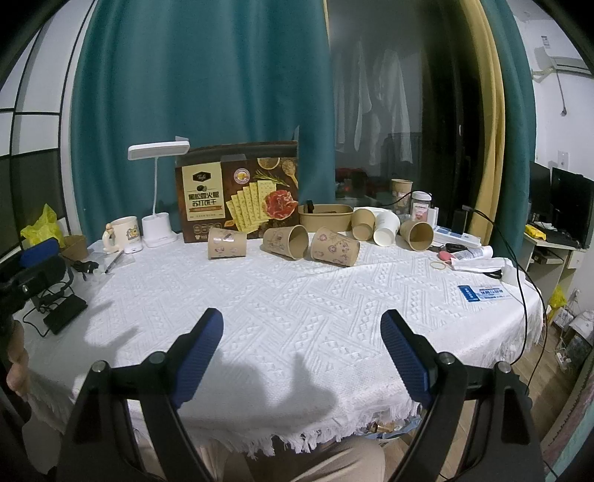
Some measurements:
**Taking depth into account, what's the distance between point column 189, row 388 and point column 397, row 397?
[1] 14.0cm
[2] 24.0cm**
2

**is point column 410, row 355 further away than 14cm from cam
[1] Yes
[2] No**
2

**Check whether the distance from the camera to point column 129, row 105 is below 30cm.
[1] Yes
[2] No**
2

